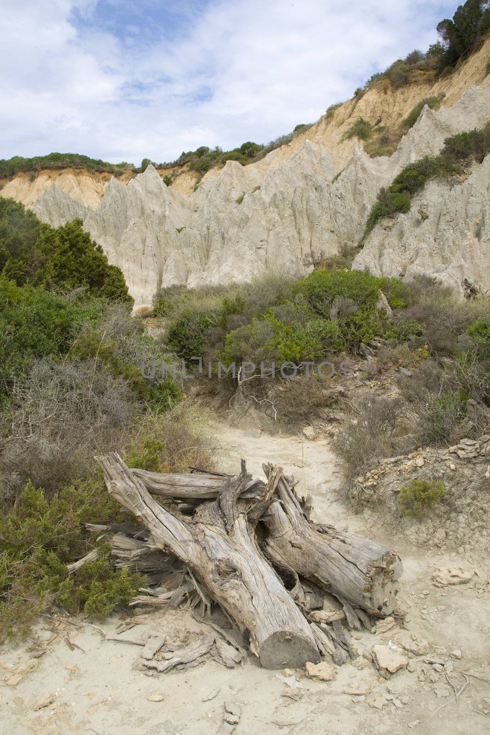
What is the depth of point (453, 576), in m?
4.05
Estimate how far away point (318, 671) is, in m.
3.02
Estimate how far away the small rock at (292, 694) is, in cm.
286.7
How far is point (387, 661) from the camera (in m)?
3.10
